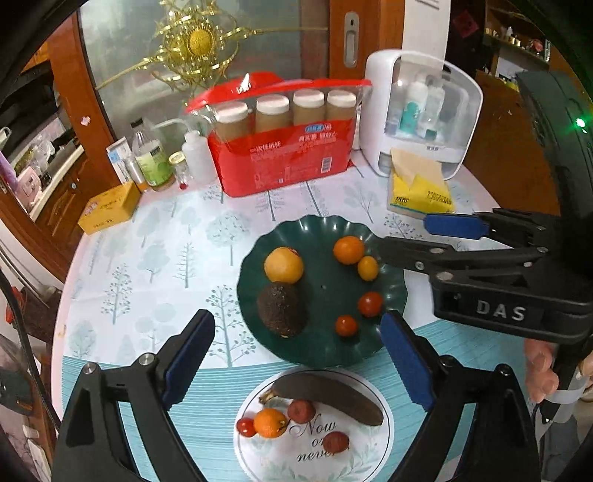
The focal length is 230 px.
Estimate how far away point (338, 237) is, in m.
0.371
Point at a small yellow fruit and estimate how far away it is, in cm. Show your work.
Position in the image: (282, 265)
Edges: (264, 262), (303, 267)
Apparent span = √((303 − 264)² + (267 − 262)²) = 39 px
Real span ≈ 5.4 cm
Depth = focal length × real span ÷ apparent span = 230 × 5.4 ÷ 39 = 31.8 cm
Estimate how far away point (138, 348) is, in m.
0.275
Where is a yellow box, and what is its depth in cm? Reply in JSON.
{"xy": [114, 206], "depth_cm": 40.8}
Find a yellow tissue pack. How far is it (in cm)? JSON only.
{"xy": [418, 191], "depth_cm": 36.9}
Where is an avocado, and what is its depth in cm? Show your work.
Position in the image: (281, 310)
Edges: (271, 283), (290, 336)
Apparent span = √((290 − 271)² + (336 − 283)²) = 56 px
Real span ≈ 6.9 cm
Depth = focal length × real span ÷ apparent span = 230 × 6.9 ÷ 56 = 28.3 cm
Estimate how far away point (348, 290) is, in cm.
32.1
